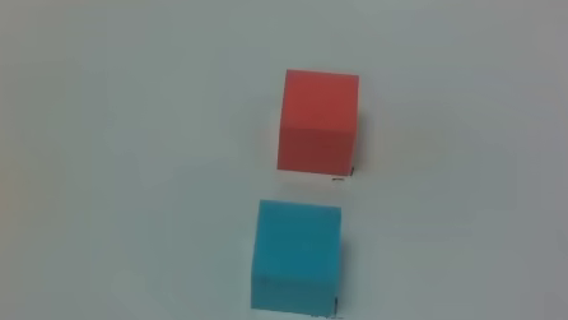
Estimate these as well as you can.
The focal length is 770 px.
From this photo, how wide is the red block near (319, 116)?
approx. 4.0 centimetres
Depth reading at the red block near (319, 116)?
approx. 41.3 centimetres
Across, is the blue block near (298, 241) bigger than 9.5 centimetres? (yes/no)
no
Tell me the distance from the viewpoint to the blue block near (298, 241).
approx. 37.3 centimetres
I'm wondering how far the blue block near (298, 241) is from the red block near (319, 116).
approx. 7.6 centimetres
